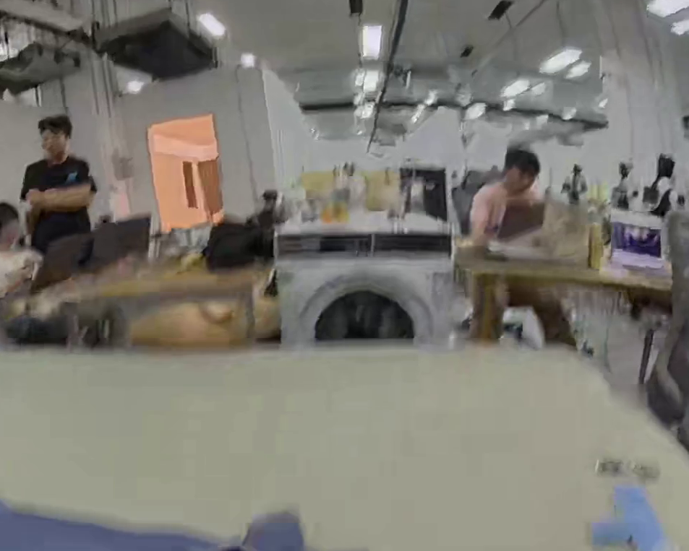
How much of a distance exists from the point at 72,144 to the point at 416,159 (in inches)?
239.43

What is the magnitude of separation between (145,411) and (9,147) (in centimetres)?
575.6

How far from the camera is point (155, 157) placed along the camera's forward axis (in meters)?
5.938

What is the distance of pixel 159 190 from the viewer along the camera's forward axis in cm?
603.4

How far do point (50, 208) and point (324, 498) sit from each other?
2.458m

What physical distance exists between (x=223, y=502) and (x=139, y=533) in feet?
0.405

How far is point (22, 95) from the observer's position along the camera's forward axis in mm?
4725

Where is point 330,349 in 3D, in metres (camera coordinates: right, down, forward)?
(-0.037, 0.194, 1.091)

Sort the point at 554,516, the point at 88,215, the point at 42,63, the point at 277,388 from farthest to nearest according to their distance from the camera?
the point at 42,63 → the point at 88,215 → the point at 277,388 → the point at 554,516

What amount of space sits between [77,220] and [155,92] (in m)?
4.511

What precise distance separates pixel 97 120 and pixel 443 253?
5.849m

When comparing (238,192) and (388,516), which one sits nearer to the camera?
(388,516)

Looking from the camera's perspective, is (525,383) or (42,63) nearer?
(525,383)

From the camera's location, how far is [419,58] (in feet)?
25.327

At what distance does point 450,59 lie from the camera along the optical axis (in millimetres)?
7782

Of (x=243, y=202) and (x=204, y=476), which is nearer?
(x=204, y=476)

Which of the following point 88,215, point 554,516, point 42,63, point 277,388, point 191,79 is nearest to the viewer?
point 554,516

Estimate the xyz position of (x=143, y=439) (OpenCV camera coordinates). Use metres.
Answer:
(-0.342, 0.280, 0.607)

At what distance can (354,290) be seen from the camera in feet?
4.565

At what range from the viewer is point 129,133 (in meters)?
5.757

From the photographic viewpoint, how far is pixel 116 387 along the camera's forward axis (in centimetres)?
81.5

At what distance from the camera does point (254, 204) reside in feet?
20.240

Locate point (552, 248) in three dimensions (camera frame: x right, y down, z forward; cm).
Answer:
(72.7, -13.0, 136.5)
